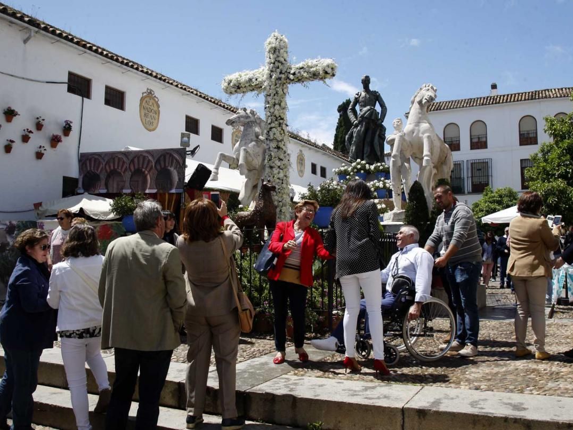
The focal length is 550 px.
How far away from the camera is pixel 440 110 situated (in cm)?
4477

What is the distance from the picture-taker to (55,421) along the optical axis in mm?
4722

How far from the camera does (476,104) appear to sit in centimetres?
4355

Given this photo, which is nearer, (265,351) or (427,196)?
(265,351)

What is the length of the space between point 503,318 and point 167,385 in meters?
5.79

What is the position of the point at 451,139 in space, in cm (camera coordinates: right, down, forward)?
(1367, -624, 4495)

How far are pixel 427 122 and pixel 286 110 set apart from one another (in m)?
3.26

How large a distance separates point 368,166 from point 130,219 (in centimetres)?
697

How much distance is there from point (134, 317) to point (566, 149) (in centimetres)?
2291

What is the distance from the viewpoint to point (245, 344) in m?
6.39

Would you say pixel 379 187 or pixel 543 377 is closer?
pixel 543 377

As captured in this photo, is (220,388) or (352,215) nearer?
(220,388)

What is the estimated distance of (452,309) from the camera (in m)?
6.99

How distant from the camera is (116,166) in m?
14.9

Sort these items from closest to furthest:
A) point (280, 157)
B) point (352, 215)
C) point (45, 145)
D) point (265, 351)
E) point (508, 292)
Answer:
point (352, 215)
point (265, 351)
point (280, 157)
point (508, 292)
point (45, 145)

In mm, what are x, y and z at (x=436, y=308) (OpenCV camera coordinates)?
(1530, 950, 5551)

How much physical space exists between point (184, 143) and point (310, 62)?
6.75 meters

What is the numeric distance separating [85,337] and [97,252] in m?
0.64

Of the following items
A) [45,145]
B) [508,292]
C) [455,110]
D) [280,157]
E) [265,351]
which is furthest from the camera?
[455,110]

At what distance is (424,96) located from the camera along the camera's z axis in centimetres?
1121

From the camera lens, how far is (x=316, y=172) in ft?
106

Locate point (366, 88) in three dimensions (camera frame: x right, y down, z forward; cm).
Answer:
(239, -378, 1624)

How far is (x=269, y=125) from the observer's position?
10.3 metres
